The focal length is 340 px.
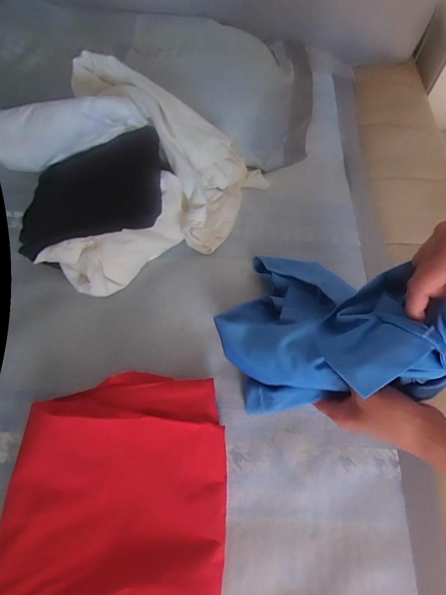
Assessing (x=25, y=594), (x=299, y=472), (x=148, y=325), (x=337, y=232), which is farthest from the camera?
(x=337, y=232)

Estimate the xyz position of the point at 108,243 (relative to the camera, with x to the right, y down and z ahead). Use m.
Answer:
(-0.162, -0.076, 0.483)

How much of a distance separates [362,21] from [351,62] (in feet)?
0.264

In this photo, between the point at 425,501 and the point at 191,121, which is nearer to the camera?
the point at 425,501

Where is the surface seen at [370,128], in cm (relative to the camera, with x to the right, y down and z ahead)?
(32.5, -37.2, 75.3)

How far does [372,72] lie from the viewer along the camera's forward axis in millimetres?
850

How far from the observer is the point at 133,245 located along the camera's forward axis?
50.2 centimetres

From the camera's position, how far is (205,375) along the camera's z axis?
45.0 centimetres

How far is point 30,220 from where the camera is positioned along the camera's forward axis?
0.494 metres

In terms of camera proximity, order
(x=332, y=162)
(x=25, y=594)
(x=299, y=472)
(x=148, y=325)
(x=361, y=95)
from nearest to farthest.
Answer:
(x=25, y=594), (x=299, y=472), (x=148, y=325), (x=332, y=162), (x=361, y=95)

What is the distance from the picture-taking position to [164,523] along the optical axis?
0.350m

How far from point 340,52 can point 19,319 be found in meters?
0.932

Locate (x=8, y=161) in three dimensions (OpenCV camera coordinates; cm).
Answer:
(-34.2, -21.7, 54.6)

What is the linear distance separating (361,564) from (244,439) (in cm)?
17.4

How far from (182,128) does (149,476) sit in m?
0.456

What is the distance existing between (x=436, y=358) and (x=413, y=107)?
30.60 inches

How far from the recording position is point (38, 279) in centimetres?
50.6

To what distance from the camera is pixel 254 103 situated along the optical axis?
1.998 feet

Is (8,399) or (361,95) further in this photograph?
(361,95)

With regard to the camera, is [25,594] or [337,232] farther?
[337,232]

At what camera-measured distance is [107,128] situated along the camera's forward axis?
49.3 centimetres

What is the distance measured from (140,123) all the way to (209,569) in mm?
551

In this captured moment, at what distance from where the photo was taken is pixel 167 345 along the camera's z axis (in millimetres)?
473
